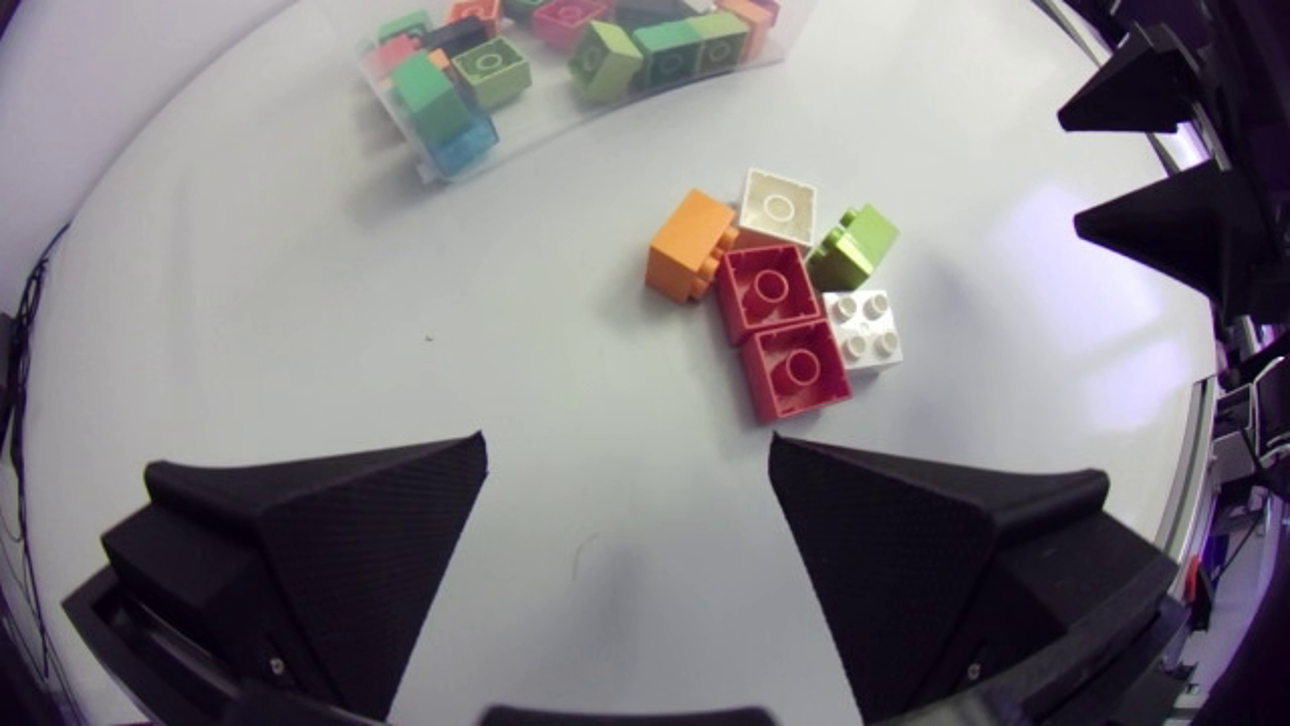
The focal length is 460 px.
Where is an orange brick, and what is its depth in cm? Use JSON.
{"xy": [688, 240], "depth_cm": 15.8}
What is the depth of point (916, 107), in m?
0.24
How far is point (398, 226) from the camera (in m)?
0.19
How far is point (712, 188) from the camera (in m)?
0.20
